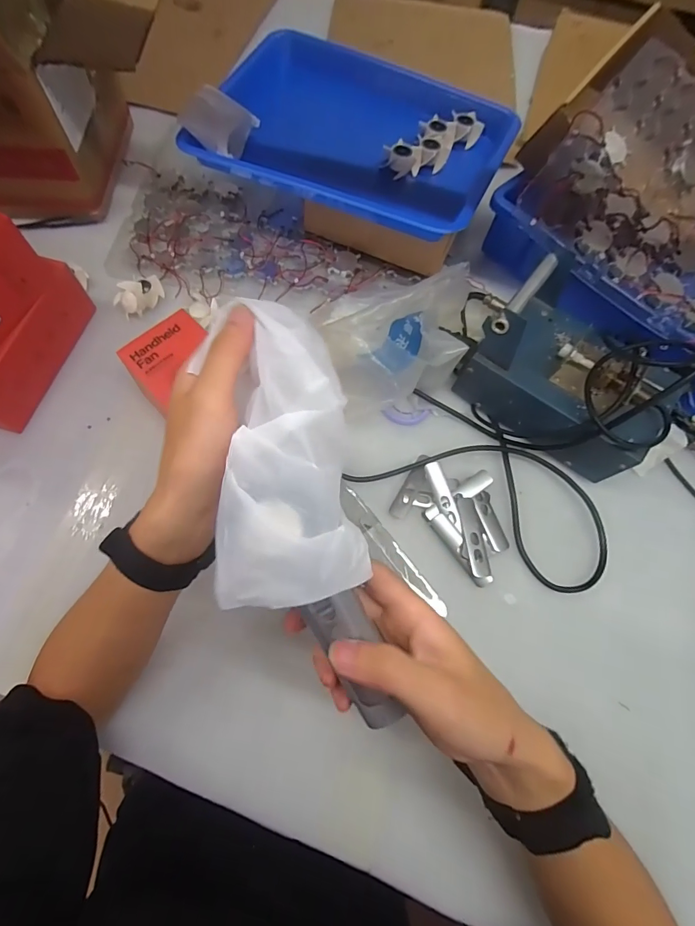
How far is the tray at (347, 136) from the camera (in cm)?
47.0
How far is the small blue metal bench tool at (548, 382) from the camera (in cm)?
40.3
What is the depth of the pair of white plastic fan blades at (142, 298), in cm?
49.3
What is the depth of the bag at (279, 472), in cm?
21.1
